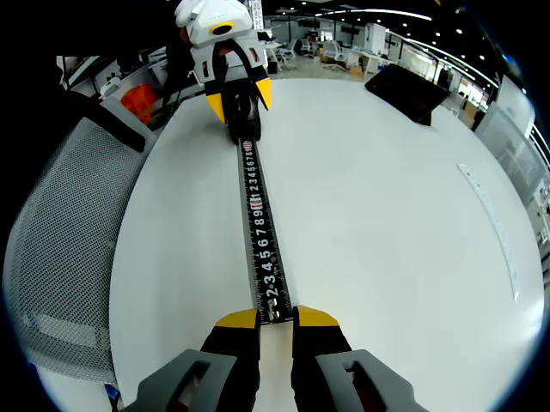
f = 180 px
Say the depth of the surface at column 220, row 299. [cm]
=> Around 12.9cm
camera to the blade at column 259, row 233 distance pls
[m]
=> Around 0.152m
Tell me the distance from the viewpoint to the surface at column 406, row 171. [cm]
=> Around 19.3cm
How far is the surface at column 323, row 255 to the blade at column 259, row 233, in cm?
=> Around 5.7cm
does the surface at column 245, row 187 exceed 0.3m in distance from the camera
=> No
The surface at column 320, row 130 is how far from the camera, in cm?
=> Around 24.0cm
